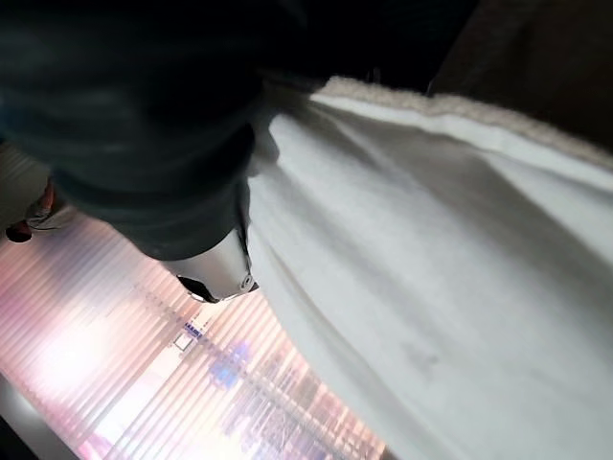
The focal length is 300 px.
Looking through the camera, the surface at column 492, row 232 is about 59 mm away.
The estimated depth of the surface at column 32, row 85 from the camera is 52 mm.
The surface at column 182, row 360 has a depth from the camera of 1045 mm.
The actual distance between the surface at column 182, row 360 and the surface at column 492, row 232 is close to 1144 mm.
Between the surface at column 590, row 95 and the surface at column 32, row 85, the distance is 126 mm.
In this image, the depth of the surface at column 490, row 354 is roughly 61 mm.
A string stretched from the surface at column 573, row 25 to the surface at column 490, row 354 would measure 89 mm.
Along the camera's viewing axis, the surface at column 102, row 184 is 69 mm out.
